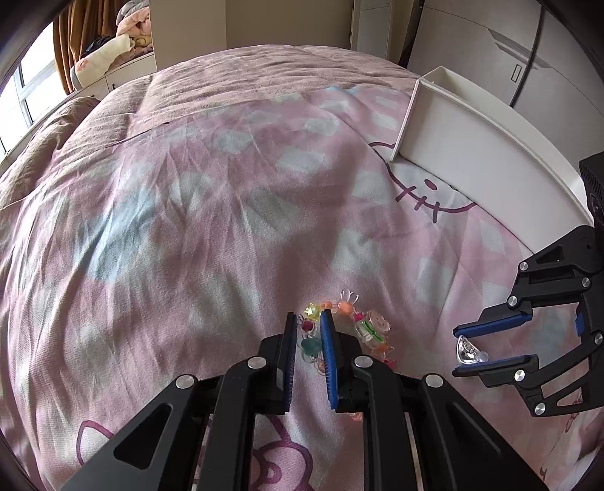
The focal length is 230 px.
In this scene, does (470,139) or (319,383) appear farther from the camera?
(470,139)

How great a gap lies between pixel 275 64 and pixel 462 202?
461 mm

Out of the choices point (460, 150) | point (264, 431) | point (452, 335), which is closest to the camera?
point (264, 431)

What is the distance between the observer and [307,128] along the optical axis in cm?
22.0

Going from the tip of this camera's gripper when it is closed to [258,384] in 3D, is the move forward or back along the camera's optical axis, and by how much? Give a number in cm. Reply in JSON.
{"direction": "back", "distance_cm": 5.7}

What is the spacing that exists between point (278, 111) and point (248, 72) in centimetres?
23.4

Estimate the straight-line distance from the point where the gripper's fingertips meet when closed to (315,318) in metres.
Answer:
0.007

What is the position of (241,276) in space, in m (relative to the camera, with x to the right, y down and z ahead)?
(-0.038, 0.009, 0.138)

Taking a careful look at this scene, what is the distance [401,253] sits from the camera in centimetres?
17.0

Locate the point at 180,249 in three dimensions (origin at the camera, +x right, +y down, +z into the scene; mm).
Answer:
(-81, -7, 136)

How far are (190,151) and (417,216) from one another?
0.21 meters

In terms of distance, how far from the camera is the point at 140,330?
10.6 cm

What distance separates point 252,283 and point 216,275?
0.02 m

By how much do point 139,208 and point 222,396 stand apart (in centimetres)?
15.6

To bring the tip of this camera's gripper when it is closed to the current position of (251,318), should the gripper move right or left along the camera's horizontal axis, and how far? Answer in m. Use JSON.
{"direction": "left", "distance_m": 0.030}

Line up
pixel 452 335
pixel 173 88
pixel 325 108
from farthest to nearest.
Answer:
pixel 173 88, pixel 325 108, pixel 452 335

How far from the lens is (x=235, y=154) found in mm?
184

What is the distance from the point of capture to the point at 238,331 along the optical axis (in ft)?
0.40

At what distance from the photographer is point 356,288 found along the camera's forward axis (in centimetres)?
15.1

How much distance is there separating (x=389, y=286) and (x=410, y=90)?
0.43 m

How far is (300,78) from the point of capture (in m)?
0.31

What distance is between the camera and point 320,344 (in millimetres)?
118

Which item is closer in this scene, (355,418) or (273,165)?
(355,418)

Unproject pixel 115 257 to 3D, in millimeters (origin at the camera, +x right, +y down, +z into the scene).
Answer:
(-133, -3, 123)

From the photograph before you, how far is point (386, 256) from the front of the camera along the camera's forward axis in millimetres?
167

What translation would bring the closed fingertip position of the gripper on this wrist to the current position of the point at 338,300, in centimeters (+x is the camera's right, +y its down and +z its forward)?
(2.2, -1.0, 1.4)

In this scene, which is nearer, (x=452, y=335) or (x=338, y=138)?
(x=452, y=335)
